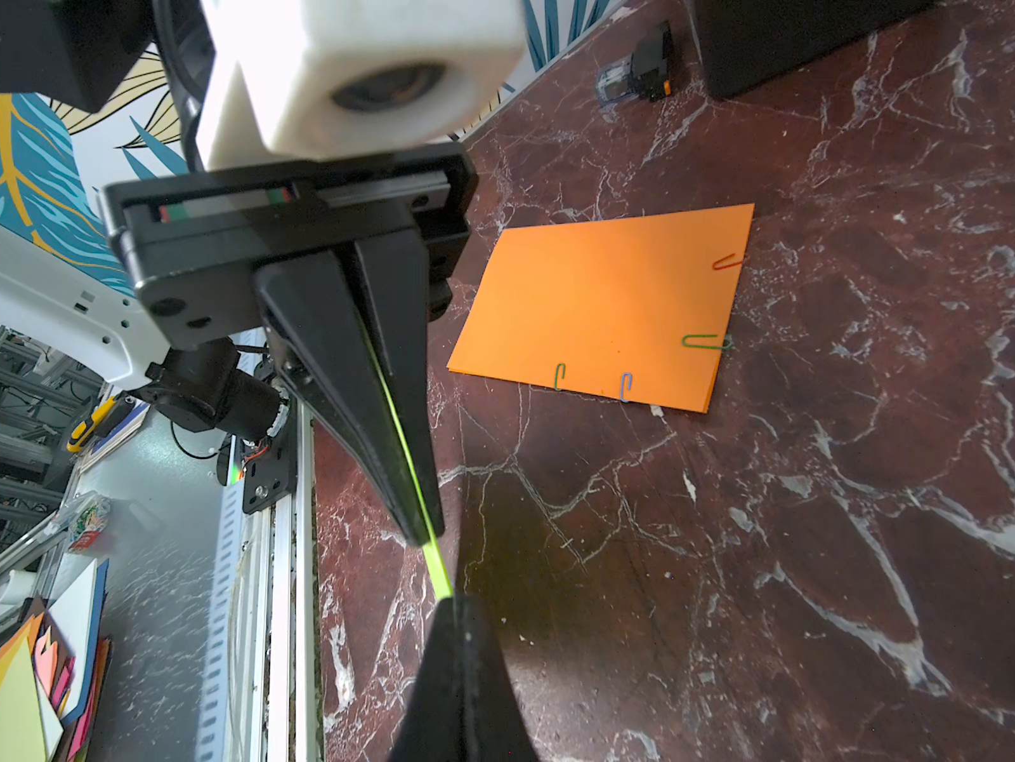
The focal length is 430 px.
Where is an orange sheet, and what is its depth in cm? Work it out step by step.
Position in the image: (592, 294)
Edge pixels: (487, 268), (730, 309)
Size in pixels = sqrt((730 - 487)**2 + (309 - 268)**2) = 246 px
Real size ~ 20.8 cm
Depth = focal length * real size / size in pixels = 430 * 20.8 / 246 = 36.4 cm
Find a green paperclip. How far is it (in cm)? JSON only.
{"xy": [728, 342], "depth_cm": 27.0}
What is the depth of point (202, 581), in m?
0.451
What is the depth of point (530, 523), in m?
0.291
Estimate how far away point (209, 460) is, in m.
0.545
